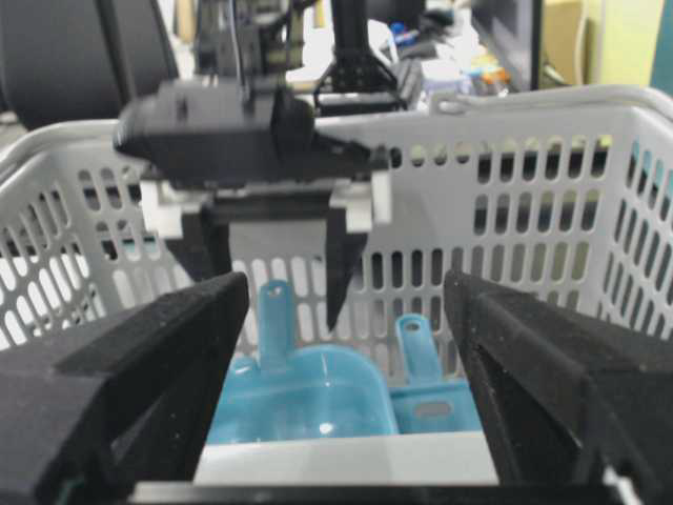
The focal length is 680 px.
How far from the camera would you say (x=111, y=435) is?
0.286 ft

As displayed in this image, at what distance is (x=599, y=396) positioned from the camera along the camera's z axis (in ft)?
0.263

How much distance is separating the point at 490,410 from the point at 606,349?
0.036m

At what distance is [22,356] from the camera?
0.303 feet

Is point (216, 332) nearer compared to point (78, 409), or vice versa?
point (78, 409)

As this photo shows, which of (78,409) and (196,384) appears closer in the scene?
(78,409)

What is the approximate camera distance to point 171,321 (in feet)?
0.365

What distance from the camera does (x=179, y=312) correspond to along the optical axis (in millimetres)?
116

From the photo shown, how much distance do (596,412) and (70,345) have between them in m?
0.071

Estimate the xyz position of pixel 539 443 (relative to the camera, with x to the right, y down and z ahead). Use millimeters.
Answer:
(36, 32, 119)

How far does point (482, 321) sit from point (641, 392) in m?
0.046

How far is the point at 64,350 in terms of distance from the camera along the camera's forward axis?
0.095m

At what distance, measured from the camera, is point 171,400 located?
0.410 feet

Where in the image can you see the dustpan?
(305, 399)

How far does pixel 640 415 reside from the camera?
0.258 feet

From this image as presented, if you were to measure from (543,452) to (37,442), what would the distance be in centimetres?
8.1

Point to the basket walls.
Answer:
(505, 210)

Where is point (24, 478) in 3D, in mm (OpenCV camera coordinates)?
(-36, 25, 80)
